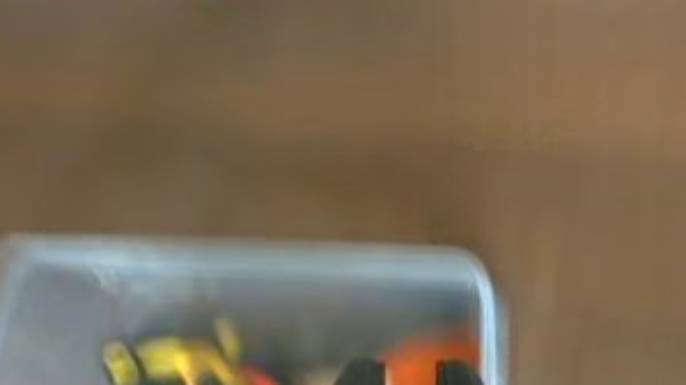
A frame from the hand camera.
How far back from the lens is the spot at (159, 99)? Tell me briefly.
About 601 millimetres.
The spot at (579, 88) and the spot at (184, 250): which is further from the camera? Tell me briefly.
The spot at (184, 250).
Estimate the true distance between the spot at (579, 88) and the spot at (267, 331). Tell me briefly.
About 262 millimetres.
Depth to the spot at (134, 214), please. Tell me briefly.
Maybe 584 millimetres.
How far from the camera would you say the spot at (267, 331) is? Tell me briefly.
It's 516 millimetres away.
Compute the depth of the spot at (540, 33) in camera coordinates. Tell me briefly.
485 millimetres.
